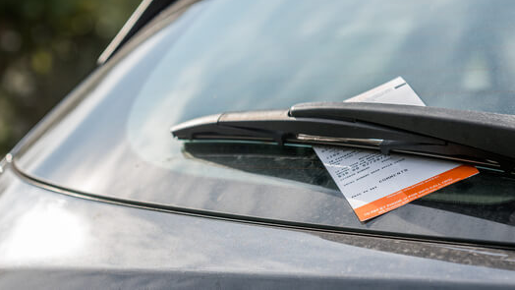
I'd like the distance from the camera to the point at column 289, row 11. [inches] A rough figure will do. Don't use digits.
forty-one inches
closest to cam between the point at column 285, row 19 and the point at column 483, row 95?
the point at column 483, row 95
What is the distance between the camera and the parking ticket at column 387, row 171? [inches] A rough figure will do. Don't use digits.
thirty-two inches
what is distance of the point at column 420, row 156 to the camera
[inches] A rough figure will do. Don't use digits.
thirty-two inches
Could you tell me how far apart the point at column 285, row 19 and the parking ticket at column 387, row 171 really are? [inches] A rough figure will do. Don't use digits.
ten inches
